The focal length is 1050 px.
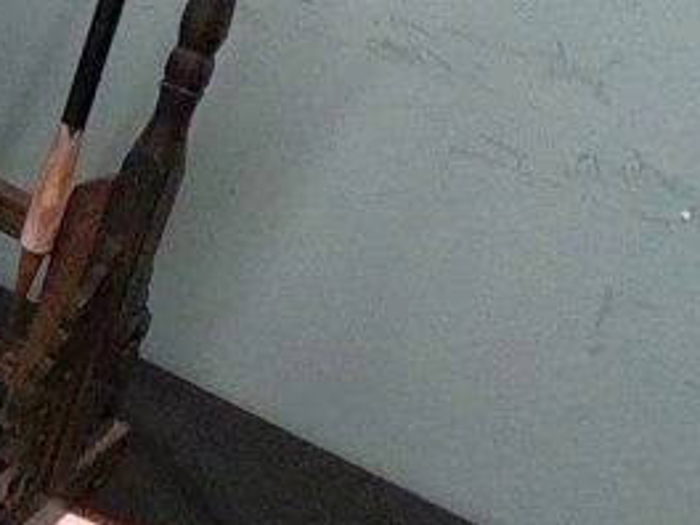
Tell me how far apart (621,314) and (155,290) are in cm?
18.7

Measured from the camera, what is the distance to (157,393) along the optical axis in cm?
42.2

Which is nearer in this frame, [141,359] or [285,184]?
[285,184]

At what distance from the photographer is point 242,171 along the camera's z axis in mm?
415

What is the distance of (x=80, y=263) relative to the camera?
0.29 metres

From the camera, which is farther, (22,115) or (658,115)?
(22,115)

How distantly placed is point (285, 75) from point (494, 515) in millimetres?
196

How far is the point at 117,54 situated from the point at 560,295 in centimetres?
19.7

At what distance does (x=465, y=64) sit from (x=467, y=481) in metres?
0.17

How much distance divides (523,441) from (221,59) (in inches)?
7.55

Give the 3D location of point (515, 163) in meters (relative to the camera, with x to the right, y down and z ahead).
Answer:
(0.061, -0.037, 0.393)

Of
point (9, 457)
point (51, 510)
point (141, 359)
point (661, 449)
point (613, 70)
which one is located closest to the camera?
point (9, 457)

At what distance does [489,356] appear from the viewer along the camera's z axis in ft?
1.36

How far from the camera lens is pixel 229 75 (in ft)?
1.33

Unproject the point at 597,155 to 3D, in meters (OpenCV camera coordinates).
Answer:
(0.089, -0.039, 0.386)

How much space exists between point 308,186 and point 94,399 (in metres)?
0.14

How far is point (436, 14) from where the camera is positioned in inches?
15.15

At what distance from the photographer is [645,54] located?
374mm

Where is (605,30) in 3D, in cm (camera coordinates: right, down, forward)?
(8.9, -8.1, 37.5)

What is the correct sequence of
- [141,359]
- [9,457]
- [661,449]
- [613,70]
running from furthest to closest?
[141,359] → [661,449] → [613,70] → [9,457]

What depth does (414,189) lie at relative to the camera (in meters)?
0.40

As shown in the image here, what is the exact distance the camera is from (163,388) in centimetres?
42.7
